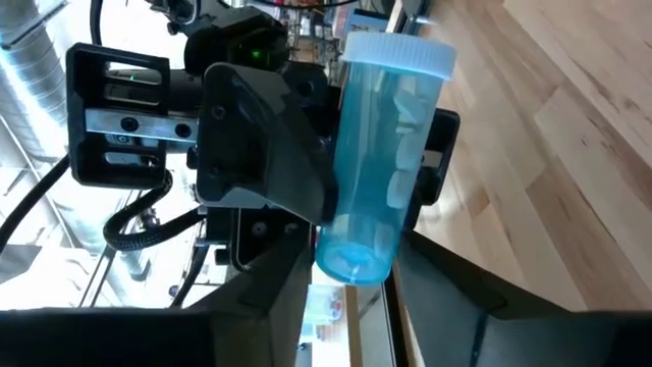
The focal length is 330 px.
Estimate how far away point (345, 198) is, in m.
0.089
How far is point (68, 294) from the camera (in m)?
3.582
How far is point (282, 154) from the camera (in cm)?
10.6
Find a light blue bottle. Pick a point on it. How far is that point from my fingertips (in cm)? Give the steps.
Where the fingertips would meet: pixel (358, 243), depth ≈ 11.0 cm
Light blue bottle: pixel (401, 62), depth ≈ 7.4 cm
Forward = object depth - fingertip depth = 7.4 - 11.0 = -3.6 cm
Right of the fingertips ≈ 0.7 cm
Down from the fingertips ≈ -4.7 cm
Total distance = √(forward² + right² + down²) = √((-3.6)² + 0.7² + (-4.7)²) = 6.0 cm
